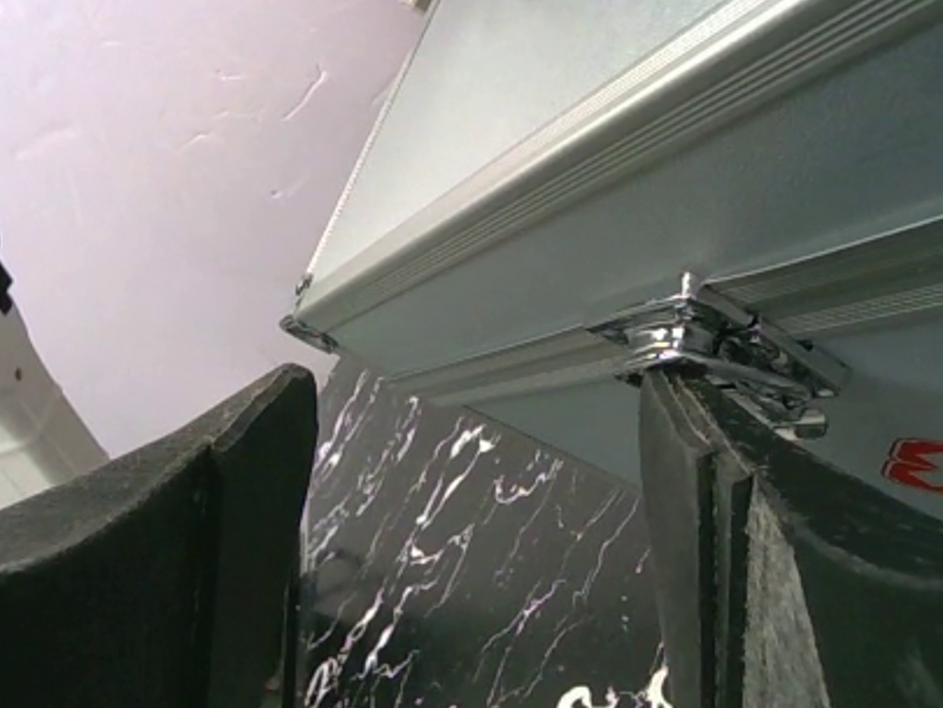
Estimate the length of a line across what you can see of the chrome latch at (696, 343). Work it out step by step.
True span ≈ 3.7 cm
Endpoints: (622, 313), (829, 397)
Apparent span = √((829 - 622)² + (397 - 313)²) = 223 px
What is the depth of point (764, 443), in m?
0.104
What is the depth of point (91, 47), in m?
0.772
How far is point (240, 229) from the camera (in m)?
0.852
